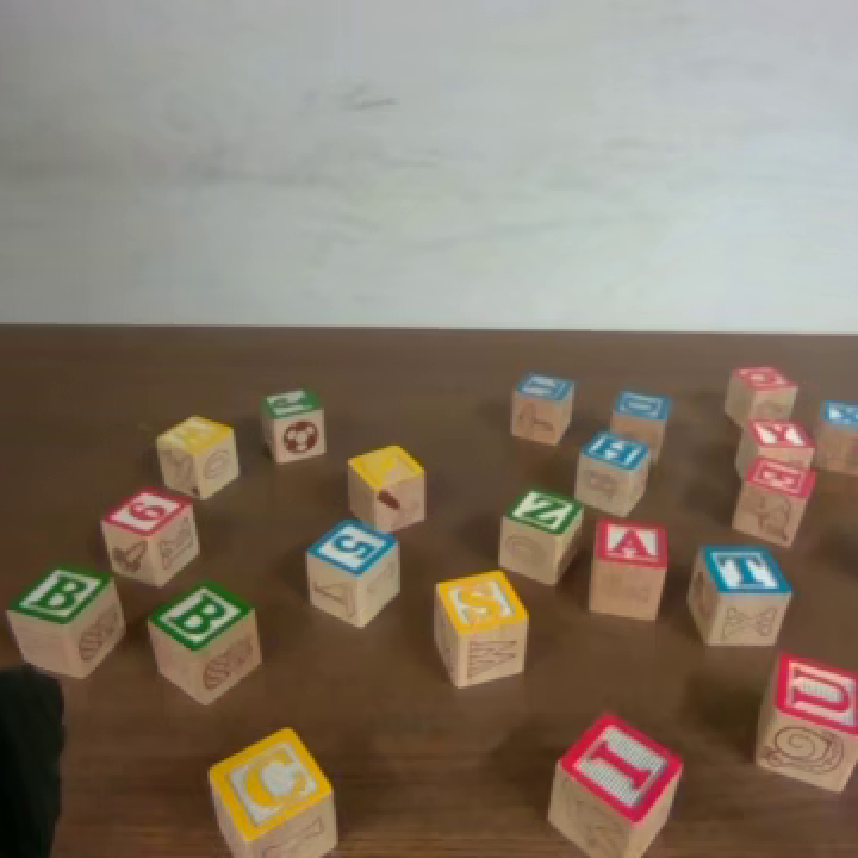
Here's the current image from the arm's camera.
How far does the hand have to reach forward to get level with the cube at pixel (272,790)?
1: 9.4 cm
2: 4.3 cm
1
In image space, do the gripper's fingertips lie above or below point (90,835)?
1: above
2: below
1
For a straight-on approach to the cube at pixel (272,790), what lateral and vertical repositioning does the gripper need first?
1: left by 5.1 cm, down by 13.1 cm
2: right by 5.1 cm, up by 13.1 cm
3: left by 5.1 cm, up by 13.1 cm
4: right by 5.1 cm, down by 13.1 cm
1
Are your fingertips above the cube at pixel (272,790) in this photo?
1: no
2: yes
2
